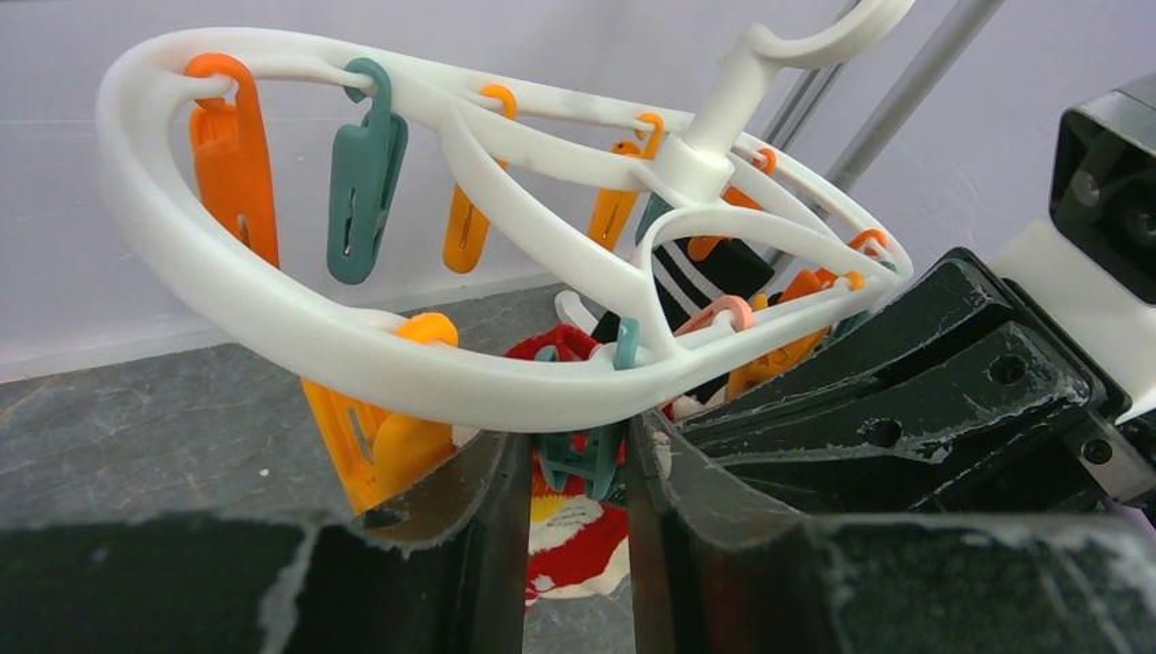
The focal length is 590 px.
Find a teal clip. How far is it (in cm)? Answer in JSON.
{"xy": [371, 142], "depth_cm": 16.0}
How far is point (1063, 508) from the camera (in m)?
0.148
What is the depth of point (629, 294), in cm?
12.3
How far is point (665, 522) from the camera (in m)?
0.073
